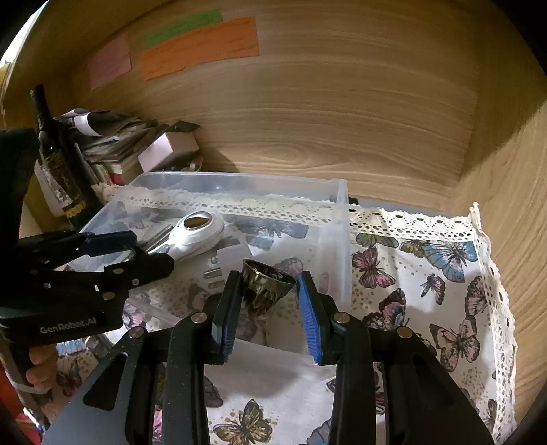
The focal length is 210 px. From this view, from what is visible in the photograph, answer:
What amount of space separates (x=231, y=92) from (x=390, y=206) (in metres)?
0.271

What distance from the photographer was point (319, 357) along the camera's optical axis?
6.2 centimetres

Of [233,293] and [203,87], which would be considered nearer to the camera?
[233,293]

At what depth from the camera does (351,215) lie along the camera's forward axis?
0.816 ft

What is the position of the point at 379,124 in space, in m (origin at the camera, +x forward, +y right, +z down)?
(0.231, 0.150, -0.139)

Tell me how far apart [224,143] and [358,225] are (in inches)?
9.23

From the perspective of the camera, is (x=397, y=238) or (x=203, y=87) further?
(x=203, y=87)

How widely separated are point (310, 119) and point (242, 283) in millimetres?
239

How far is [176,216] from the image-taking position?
282 millimetres

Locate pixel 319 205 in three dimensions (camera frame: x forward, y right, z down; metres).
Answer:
(0.256, 0.063, -0.026)

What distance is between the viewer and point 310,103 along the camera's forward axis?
0.795 feet

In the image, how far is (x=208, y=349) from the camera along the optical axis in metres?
0.065

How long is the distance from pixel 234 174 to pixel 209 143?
0.485ft

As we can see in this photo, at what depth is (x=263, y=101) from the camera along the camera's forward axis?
25.5 cm

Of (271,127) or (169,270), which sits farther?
(271,127)

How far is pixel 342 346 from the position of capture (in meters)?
0.062

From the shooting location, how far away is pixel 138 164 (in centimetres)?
28.3

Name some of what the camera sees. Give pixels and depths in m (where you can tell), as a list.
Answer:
- clear plastic bin (342, 223)
- cloth (427, 274): 0.180 m
- wine bottle (55, 161)
- dark shiny metal cup (267, 284): 0.111 m
